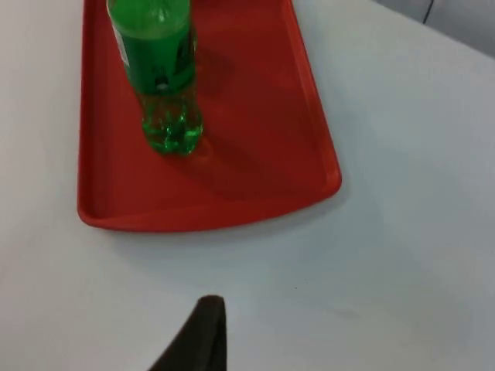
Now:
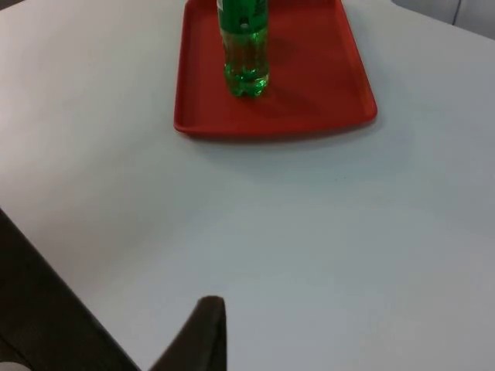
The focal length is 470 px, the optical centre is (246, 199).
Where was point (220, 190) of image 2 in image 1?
[147, 316]
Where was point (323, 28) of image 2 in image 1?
[268, 36]
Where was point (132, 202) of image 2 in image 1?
[29, 345]
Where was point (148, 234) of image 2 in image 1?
out of view
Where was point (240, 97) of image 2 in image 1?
[167, 155]
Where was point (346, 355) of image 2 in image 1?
out of view
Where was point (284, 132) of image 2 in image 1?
[226, 225]
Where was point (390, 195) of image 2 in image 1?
[364, 311]
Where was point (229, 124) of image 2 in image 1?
[154, 201]
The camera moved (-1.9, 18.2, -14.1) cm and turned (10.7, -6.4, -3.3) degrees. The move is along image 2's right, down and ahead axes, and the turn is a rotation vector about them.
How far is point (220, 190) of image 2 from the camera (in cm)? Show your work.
Match in image 1: (147, 316)
Lens distortion: small
Without the rotation = (147, 316) rotated by (-10.7, 6.4, 3.3) degrees = (187, 407)
Disparity in y = 407 - 190 = 217 px
Pixels from centre = 407 - 199 = 208 px
Depth = (focal length × move down - pixels from centre × move ahead) / disparity = (470 × 18.2 - 208 × (-14.1)) / 217 = (8554 - (-2932.8)) / 217 = 11486.8 / 217 = 52.9 cm
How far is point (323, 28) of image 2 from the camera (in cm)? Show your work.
Match in image 1: (268, 36)
Lens distortion: small
Without the rotation = (268, 36) rotated by (-10.7, 6.4, 3.3) degrees = (326, 131)
Disparity in y = 131 - 28 = 103 px
Pixels from centre = 131 - 199 = -68 px
Depth = (focal length × move down - pixels from centre × move ahead) / disparity = (470 × 18.2 - (-68) × (-14.1)) / 103 = (8554 - 958.8) / 103 = 7595.2 / 103 = 73.7 cm
